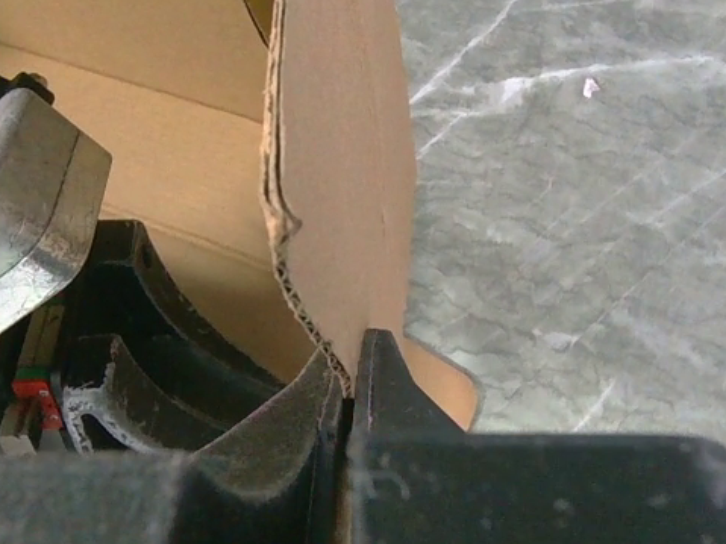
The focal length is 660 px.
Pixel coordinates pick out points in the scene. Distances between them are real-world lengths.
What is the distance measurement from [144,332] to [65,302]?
3.5 centimetres

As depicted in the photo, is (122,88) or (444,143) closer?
(444,143)

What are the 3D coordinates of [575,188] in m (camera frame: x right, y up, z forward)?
(0.086, 0.034, 0.261)

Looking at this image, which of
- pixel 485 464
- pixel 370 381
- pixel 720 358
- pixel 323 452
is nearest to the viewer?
pixel 485 464

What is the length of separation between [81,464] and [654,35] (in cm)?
28.4

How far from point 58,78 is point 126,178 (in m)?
0.063

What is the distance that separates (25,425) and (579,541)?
0.154 m

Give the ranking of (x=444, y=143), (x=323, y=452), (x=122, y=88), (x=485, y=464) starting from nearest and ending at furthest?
(x=485, y=464) → (x=323, y=452) → (x=444, y=143) → (x=122, y=88)

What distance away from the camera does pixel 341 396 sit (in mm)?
100

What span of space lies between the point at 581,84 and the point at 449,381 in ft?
0.435

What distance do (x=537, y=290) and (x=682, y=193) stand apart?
6.8cm

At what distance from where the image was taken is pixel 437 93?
277 mm

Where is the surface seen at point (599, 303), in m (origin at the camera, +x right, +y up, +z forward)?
(0.093, -0.012, 0.253)

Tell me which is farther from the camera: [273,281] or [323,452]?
[273,281]

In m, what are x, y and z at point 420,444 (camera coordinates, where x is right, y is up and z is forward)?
(0.003, -0.009, 0.034)

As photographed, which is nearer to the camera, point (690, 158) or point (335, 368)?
point (335, 368)

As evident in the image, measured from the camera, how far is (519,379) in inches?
10.09

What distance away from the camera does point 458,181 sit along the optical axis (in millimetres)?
271

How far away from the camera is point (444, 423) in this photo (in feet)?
0.293

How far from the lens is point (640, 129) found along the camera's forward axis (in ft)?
0.847

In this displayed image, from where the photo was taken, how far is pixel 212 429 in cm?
20.0

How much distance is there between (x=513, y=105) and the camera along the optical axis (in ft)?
0.886

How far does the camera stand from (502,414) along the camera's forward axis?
25.6 cm
